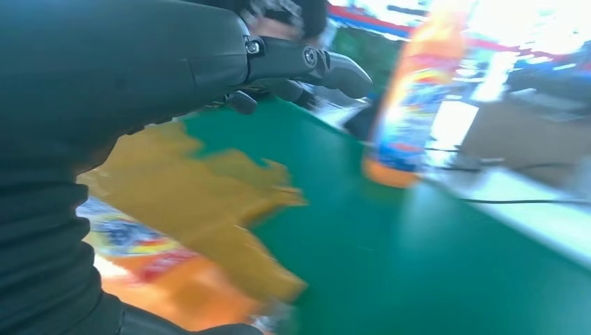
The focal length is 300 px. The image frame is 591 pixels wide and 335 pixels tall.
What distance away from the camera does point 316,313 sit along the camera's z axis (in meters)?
0.274
